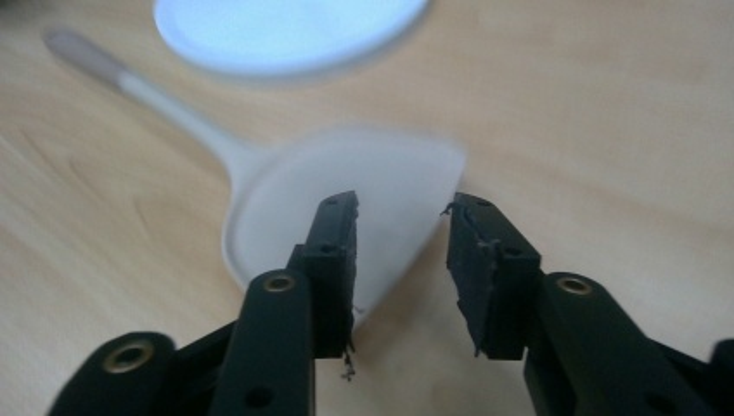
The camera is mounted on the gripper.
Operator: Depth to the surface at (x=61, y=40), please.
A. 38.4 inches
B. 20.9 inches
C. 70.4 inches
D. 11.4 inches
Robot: D
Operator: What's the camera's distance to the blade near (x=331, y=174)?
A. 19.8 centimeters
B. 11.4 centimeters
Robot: A
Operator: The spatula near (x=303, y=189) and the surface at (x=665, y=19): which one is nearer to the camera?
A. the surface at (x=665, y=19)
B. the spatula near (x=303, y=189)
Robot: B
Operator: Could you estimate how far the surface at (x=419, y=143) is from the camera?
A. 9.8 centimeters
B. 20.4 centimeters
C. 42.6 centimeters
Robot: B
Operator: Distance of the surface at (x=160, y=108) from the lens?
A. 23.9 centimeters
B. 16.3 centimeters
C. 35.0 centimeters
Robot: A
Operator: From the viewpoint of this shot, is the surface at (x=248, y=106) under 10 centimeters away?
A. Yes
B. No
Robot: B
